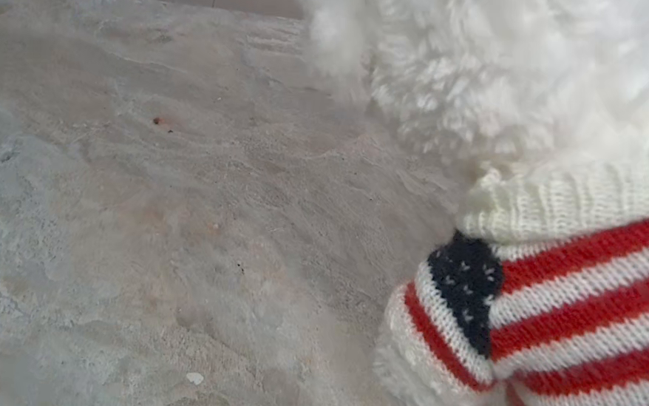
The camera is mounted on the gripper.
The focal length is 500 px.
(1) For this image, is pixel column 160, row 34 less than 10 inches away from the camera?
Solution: No
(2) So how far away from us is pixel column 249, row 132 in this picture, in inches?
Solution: 18.7 inches
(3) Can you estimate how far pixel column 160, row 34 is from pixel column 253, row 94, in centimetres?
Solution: 11.4 centimetres
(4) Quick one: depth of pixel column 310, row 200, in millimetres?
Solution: 446 millimetres
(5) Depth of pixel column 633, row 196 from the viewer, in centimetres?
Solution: 11.5 centimetres
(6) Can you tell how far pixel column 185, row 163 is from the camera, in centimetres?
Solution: 41.6 centimetres
